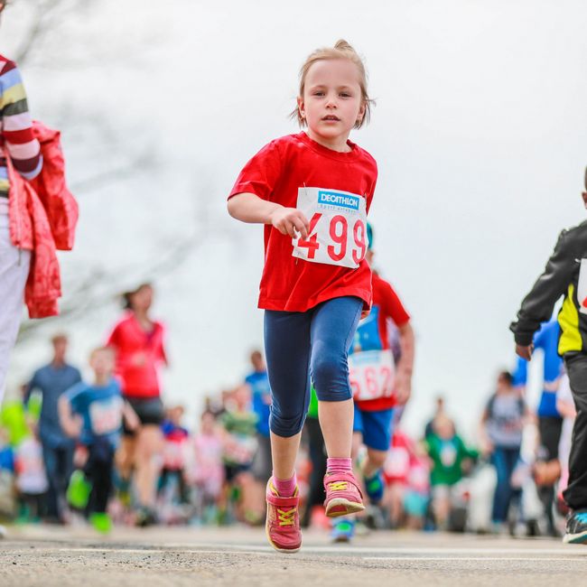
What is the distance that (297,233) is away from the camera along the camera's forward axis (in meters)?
4.71

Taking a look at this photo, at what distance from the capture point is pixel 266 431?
14.1m

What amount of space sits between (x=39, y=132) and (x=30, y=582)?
3.29 meters

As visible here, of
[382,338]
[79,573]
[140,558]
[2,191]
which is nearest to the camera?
[79,573]

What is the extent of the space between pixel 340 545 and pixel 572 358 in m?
2.16

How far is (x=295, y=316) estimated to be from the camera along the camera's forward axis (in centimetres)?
496

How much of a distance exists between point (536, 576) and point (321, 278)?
1.47 metres

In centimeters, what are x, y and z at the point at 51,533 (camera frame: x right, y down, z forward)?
(-235, 233, 1239)

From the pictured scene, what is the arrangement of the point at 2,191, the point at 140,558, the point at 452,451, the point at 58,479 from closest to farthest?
1. the point at 140,558
2. the point at 2,191
3. the point at 58,479
4. the point at 452,451

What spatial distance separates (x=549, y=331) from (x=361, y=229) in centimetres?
613

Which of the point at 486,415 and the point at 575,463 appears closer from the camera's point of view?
the point at 575,463

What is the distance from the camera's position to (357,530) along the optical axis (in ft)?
33.3

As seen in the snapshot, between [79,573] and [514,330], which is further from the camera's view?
[514,330]

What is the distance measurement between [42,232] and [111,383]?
6.29 metres

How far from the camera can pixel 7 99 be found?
5.76m

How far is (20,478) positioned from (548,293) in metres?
14.9

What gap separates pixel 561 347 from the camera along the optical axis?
6.06 m

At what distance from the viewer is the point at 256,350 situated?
15.7 meters

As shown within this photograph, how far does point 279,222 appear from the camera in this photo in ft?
14.6

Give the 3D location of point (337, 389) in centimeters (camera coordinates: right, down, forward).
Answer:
(16, 36, 478)

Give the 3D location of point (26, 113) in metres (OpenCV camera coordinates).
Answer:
(-1.22, -0.82, 5.84)

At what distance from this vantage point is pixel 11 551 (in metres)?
5.19

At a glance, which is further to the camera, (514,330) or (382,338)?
(382,338)
